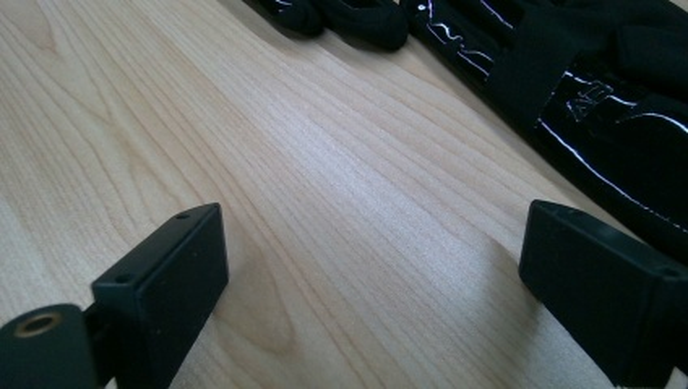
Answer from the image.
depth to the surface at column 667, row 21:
0.132 meters
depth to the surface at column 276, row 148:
0.122 meters
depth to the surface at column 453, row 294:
0.099 meters
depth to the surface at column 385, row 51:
0.145 meters
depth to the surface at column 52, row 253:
0.103 meters
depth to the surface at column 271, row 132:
0.125 meters
